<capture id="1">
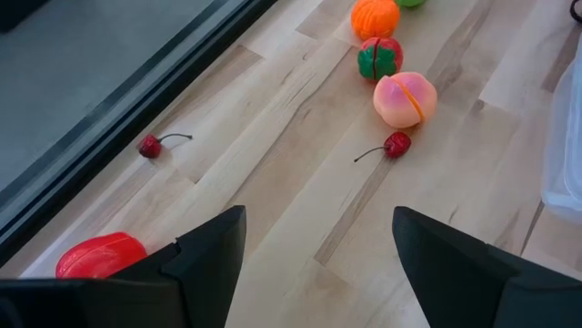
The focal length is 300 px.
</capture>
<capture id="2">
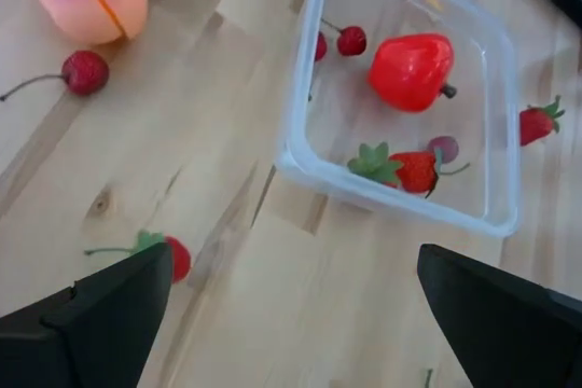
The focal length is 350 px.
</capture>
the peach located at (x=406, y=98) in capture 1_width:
2.1 in
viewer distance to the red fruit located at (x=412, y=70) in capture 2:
9.7 in
